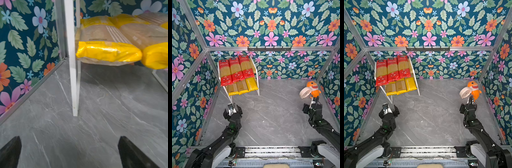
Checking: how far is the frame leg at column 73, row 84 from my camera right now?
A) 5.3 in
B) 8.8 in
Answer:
B
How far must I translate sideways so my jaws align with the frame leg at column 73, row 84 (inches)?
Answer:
Right by 0.3 in.
